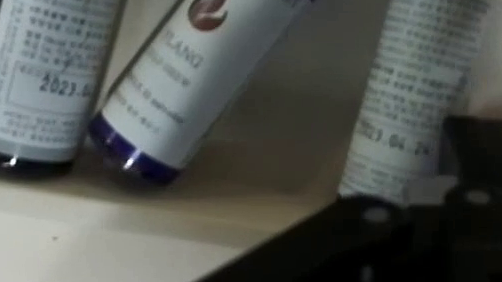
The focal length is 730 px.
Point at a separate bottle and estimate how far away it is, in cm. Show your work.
Pixel: (429, 41)
Endpoints: (380, 40), (470, 65)
Span in the image = √((470 − 380)² + (65 − 40)²) = 93 px
Real span ≈ 2.1 cm
Depth = focal length × real span / span in the image = 730 × 2.1 / 93 = 16.5 cm
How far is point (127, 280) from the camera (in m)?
0.185
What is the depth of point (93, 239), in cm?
18.3
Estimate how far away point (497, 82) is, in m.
0.182
